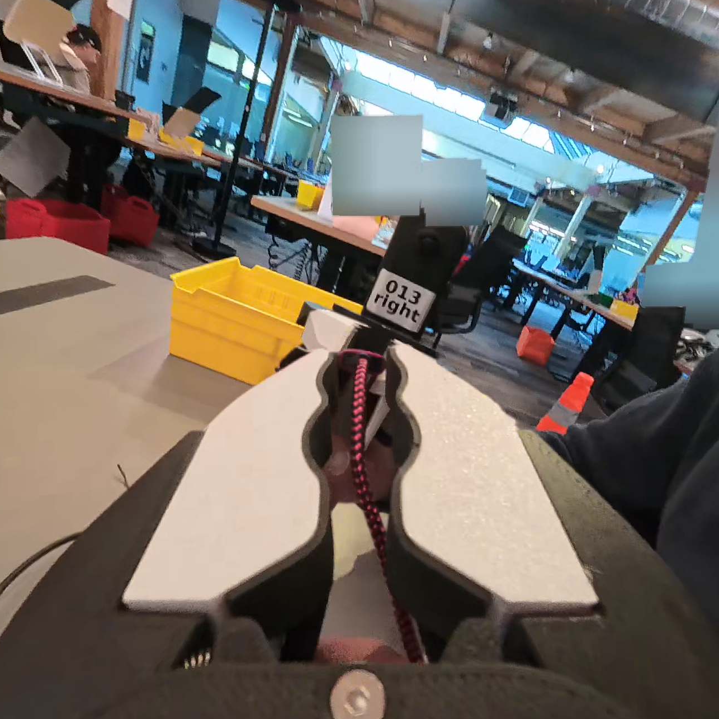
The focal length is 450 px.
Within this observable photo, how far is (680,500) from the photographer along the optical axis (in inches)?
13.09

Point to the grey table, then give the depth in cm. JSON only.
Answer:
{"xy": [26, 373], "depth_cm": 44.5}

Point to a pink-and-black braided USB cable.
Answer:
(359, 434)

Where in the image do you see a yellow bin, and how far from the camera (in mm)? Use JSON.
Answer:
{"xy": [230, 316], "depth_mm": 544}

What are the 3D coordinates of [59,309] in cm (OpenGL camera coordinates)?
(-38.5, 6.0, -58.8)

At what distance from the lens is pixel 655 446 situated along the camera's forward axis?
0.41 m

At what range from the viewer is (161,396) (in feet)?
1.60

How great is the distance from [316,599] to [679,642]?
0.170 ft

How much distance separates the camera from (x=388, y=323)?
0.31 m

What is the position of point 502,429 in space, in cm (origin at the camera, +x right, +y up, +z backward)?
(3.0, -1.5, -9.2)

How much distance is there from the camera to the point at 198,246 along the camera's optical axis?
150.83 inches

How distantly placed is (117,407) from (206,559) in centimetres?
43.5

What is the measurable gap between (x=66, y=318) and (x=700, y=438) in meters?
0.69

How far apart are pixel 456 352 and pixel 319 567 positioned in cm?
396.7

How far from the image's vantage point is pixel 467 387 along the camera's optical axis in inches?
4.22

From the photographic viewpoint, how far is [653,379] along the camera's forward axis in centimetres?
239.1

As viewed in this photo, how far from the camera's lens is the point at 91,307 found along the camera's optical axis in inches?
24.64
